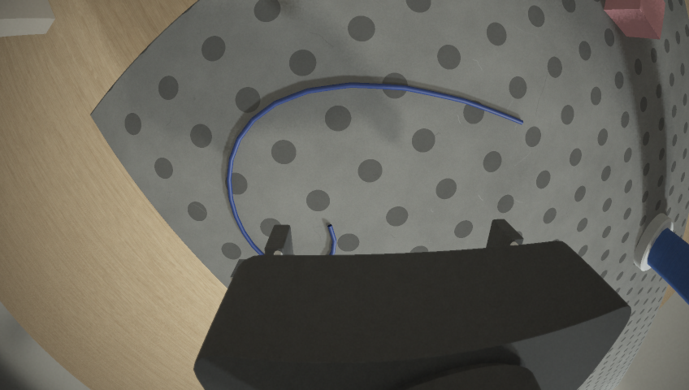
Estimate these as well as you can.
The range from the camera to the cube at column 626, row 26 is 14 cm.
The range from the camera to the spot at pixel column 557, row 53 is 16 cm.
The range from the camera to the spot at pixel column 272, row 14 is 15 cm.
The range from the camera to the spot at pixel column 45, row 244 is 125 cm.
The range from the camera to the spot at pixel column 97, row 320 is 154 cm.
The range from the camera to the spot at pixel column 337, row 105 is 18 cm.
